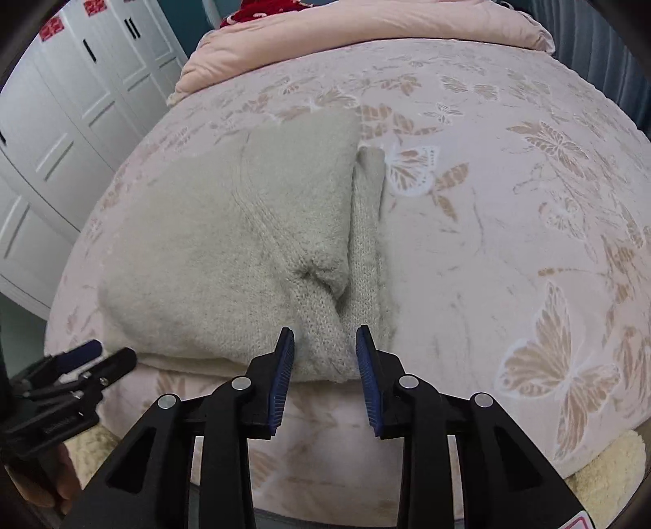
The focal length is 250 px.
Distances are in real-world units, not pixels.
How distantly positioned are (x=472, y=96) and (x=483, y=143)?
0.542ft

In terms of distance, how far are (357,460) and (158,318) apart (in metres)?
0.16

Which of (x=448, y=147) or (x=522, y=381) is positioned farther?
(x=448, y=147)

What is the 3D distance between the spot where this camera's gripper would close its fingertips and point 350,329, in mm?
13

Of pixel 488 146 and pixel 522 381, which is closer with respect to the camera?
pixel 522 381

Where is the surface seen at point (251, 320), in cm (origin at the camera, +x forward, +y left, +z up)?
(12.9, 4.1, -2.5)

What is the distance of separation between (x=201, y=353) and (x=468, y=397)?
17.0 cm

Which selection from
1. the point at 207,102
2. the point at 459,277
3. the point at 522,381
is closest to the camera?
the point at 522,381

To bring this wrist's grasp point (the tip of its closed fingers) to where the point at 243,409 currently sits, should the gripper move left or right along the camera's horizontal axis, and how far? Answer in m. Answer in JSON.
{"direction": "left", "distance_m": 0.028}

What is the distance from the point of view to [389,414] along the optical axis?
0.218ft

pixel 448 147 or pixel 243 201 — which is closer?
pixel 243 201

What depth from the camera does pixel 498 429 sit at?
0.05 metres

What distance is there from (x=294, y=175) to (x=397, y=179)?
0.366 ft

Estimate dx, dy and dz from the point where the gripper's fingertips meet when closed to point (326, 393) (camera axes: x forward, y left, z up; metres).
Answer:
(0.022, 0.002, -0.041)

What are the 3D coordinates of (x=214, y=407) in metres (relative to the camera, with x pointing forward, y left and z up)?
(0.063, 0.034, -0.040)

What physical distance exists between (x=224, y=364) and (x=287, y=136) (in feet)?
0.64

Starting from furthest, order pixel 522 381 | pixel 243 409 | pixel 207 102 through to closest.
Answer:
pixel 207 102 → pixel 522 381 → pixel 243 409

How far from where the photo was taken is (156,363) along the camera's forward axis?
17.4cm

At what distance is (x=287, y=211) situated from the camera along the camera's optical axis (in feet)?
0.48

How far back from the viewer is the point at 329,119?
0.659ft

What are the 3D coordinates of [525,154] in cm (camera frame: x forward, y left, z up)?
(20.8, -23.8, 14.4)

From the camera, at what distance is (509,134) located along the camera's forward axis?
230 mm

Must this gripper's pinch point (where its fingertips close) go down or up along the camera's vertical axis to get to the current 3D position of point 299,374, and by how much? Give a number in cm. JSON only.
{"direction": "down", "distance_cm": 2.0}

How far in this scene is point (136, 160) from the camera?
0.49m

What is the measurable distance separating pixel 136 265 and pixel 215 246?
7.1cm

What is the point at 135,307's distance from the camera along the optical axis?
140 mm

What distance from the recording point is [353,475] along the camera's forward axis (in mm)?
123
